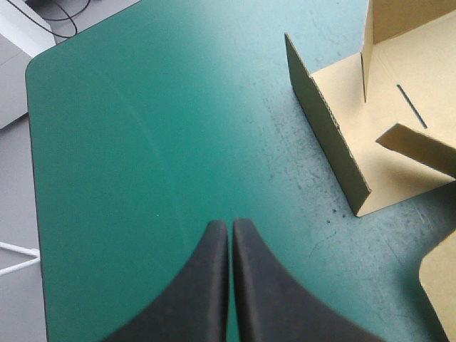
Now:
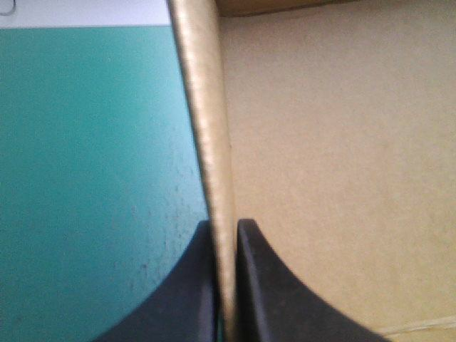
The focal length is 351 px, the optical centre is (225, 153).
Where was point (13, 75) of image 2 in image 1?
[177, 25]
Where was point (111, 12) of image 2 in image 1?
out of view
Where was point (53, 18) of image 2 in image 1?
out of view
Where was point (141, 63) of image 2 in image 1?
out of view
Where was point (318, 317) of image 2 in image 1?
on the gripper
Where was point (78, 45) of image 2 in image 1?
out of view
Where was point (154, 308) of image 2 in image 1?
on the gripper
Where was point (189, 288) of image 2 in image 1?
on the gripper
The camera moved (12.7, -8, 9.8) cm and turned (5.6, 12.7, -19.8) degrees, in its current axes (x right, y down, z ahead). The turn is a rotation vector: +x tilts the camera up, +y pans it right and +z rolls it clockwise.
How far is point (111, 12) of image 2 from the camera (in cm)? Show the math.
Same point in image 1: out of view, so can't triangulate
Depth by eye: about 47.8 cm
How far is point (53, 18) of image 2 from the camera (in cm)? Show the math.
Same point in image 1: out of view, so can't triangulate
Depth by eye: about 46.9 cm
